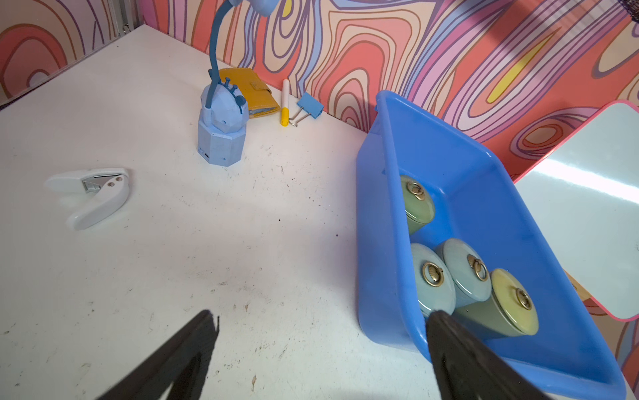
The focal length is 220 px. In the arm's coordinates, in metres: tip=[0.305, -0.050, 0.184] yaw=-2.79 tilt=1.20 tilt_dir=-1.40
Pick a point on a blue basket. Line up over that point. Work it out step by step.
Blue basket: pixel (564, 359)
Where the gripper would land: (245, 364)
Error right in the picture ≈ 0.380 m
Error up in the picture ≈ 0.009 m
Picture right, in the arm's axes = (cos(yaw), sin(yaw)) = (cos(-2.79), sin(-2.79)) = (-0.939, -0.344)
Picture up, in the arm's axes = (-sin(yaw), cos(yaw)) = (0.344, -0.939)
Move = error right × picture right + error up × picture up = 0.380 × (-0.939, -0.344) + 0.009 × (0.344, -0.939) = (-0.354, -0.139) m
Target = tip + move = (0.305, -0.050) + (-0.354, -0.139) = (-0.049, -0.189) m
Length of the move = √((-0.354)² + (-0.139)²) = 0.380 m
Lined up before the move (within 0.02 m)? 0.380 ≥ 0.02, so no
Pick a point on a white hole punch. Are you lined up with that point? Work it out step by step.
White hole punch: pixel (105, 182)
Where the gripper would land: (245, 364)
Error right in the picture ≈ -0.175 m
Error up in the picture ≈ 0.138 m
Picture right, in the arm's axes = (cos(yaw), sin(yaw)) = (cos(-2.79), sin(-2.79)) = (-0.939, -0.344)
Picture up, in the arm's axes = (-sin(yaw), cos(yaw)) = (0.344, -0.939)
Move = error right × picture right + error up × picture up = -0.175 × (-0.939, -0.344) + 0.138 × (0.344, -0.939) = (0.212, -0.069) m
Target = tip + move = (0.305, -0.050) + (0.212, -0.069) = (0.517, -0.119) m
Length of the move = √(0.212² + (-0.069)²) = 0.223 m
Lined up (within 0.02 m)? 0.223 ≥ 0.02, so no
